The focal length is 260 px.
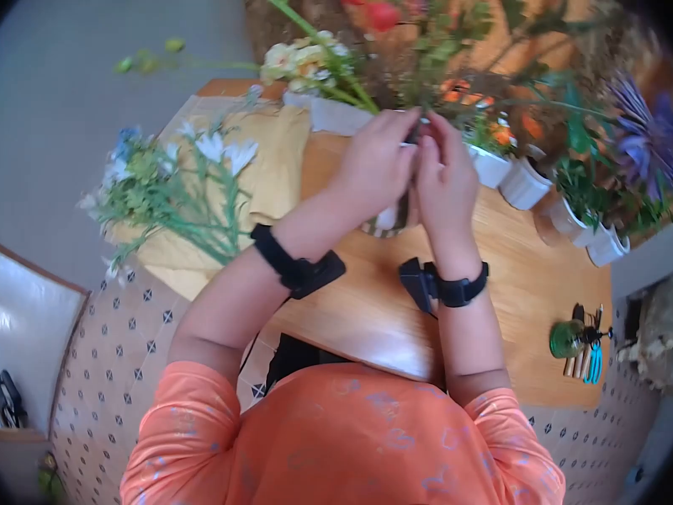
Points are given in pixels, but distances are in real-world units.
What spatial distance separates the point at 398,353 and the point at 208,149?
52.1cm

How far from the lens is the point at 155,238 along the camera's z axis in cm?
41.6

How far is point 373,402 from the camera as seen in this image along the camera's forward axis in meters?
0.233

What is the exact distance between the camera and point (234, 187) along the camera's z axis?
447mm

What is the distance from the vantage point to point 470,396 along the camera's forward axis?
0.249m

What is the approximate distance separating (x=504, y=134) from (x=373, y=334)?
45.4 centimetres

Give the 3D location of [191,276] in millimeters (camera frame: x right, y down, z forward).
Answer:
(-243, 42, 387)

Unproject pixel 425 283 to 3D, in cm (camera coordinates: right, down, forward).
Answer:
(10.1, 3.5, 28.1)

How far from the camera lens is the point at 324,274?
293 mm

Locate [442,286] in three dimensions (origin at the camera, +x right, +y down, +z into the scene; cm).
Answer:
(11.7, 3.8, 27.0)

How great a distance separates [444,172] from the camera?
215 mm

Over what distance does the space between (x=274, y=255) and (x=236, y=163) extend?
0.300m

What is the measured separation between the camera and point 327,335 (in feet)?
1.267

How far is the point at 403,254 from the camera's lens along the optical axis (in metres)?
0.446

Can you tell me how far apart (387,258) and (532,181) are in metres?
0.342

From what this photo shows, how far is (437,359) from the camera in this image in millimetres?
376
